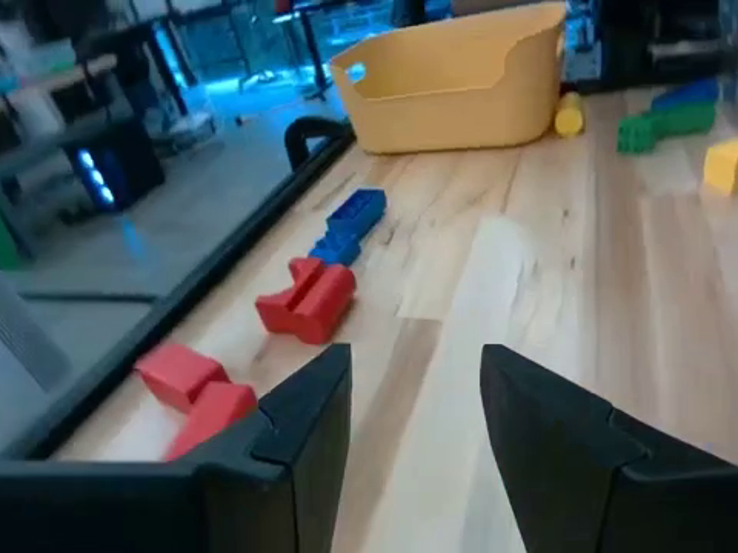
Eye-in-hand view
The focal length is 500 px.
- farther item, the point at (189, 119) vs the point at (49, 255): point at (189, 119)
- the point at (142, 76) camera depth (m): 3.93
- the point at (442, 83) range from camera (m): 0.71
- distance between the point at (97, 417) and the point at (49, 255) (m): 3.43
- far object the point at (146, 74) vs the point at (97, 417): point at (146, 74)
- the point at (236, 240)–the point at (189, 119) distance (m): 4.38
